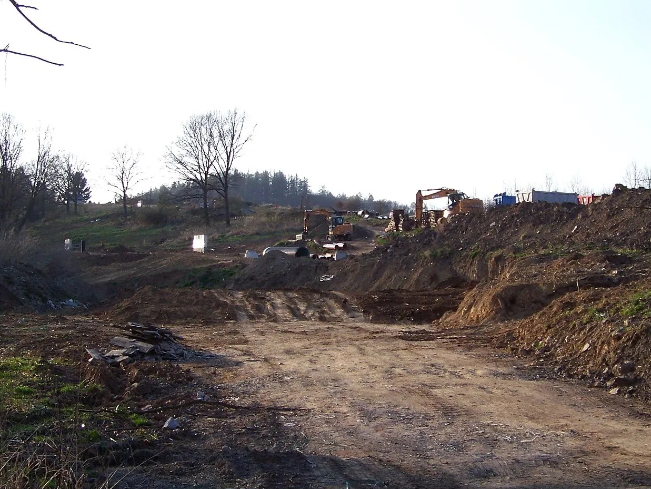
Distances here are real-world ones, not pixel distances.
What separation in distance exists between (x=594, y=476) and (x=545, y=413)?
263 centimetres

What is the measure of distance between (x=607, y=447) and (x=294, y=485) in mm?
3332

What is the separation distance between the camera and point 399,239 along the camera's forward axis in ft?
113

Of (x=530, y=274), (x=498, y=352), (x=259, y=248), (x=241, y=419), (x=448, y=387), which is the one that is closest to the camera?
(x=241, y=419)

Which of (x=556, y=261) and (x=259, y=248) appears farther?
(x=259, y=248)

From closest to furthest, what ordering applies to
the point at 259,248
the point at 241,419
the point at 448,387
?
the point at 241,419 → the point at 448,387 → the point at 259,248

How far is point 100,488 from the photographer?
19.3 ft

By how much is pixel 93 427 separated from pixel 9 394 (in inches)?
72.1

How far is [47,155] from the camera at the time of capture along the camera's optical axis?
70192mm

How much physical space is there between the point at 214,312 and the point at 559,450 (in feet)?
61.6

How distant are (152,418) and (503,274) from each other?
16.5 m

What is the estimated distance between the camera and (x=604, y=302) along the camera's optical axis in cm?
1409

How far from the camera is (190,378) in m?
12.4

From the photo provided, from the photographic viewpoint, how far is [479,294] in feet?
70.8

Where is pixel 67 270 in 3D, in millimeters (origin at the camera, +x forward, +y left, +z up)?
(40219, 12807, -1344)

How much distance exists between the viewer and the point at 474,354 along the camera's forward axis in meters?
14.6

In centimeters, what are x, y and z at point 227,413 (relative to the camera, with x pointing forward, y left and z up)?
(979, 122, -211)

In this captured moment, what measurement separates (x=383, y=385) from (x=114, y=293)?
3040cm

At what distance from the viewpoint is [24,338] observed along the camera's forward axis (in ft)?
56.7

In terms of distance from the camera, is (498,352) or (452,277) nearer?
(498,352)

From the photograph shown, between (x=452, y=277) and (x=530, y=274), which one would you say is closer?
(x=530, y=274)

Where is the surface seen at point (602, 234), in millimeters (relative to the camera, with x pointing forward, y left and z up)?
(24813, -9127, 341)

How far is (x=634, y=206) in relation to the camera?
25.5 metres
